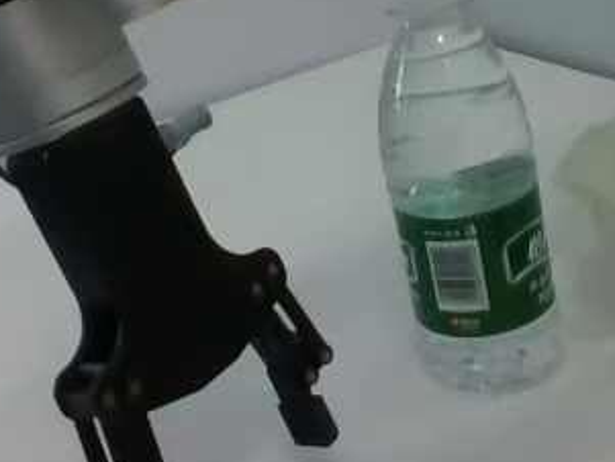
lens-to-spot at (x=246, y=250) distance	69.4 cm.
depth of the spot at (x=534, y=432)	47.9 cm.
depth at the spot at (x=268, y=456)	50.2 cm.
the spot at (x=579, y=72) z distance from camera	85.2 cm.
